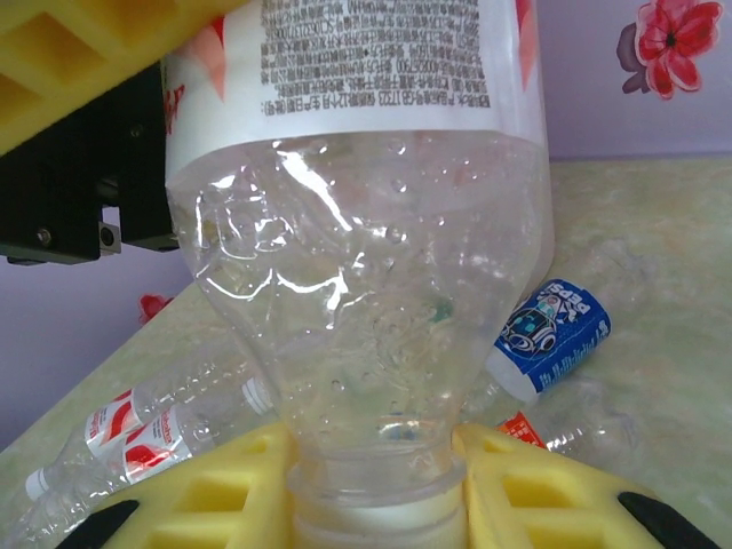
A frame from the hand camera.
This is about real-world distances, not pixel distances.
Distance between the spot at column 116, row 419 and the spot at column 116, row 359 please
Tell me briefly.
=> Roughly 0.236 m.
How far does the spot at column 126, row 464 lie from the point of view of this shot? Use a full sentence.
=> The camera is 0.347 m from the spot at column 126, row 464.
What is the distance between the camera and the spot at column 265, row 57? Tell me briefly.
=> Somewhere near 0.064 m.
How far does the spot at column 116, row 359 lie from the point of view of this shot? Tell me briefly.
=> 0.599 m from the camera.
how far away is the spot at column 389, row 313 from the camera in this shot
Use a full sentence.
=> The camera is 0.071 m from the spot at column 389, row 313.
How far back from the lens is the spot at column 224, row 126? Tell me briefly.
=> Close to 0.068 m.
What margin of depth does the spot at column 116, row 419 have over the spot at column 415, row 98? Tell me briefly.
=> by 0.328 m
